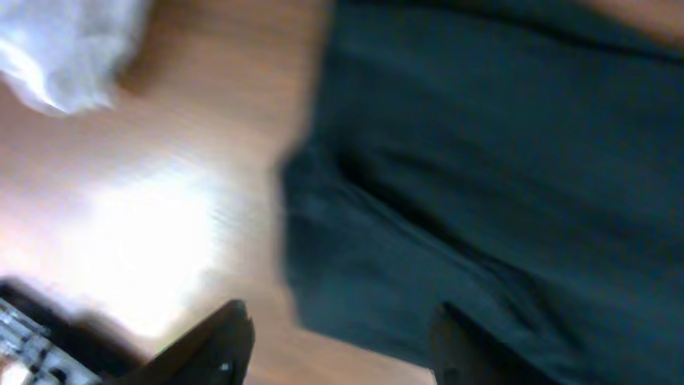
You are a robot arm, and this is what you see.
Straight-line range from the fingertips to the dark cloth at pixel [483, 174]: six inches.
